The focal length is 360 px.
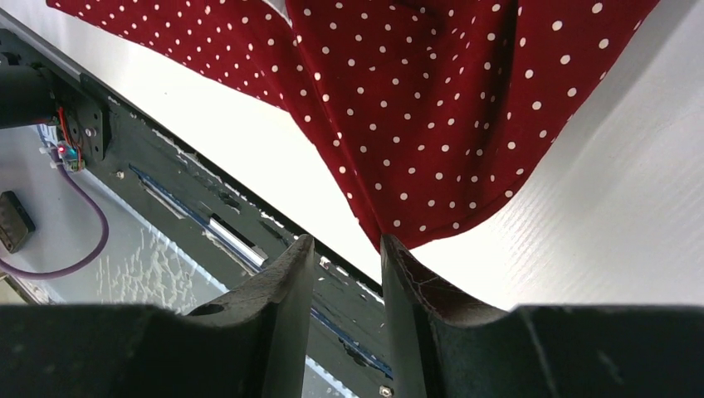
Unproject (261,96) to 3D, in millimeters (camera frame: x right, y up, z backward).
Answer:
(-63, 74, -255)

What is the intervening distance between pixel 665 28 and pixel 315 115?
160 millimetres

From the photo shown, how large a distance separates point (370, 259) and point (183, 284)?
0.257 m

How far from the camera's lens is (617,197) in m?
0.178

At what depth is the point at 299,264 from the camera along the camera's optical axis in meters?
0.108

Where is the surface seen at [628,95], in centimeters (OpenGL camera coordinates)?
(12.7, 4.8, -16.2)

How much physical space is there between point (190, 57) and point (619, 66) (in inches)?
10.72

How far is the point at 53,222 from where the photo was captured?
0.542 metres

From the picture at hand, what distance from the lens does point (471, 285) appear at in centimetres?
23.4

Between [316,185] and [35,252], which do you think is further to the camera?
[35,252]

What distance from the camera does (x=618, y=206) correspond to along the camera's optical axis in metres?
0.179

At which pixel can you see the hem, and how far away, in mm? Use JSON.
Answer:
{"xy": [466, 225], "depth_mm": 177}

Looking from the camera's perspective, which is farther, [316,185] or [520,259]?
[316,185]

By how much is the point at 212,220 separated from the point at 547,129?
29.7cm

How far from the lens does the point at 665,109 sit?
0.518 ft

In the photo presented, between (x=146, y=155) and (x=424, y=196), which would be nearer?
(x=424, y=196)

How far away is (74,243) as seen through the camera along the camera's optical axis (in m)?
0.532

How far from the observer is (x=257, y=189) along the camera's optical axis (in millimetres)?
303
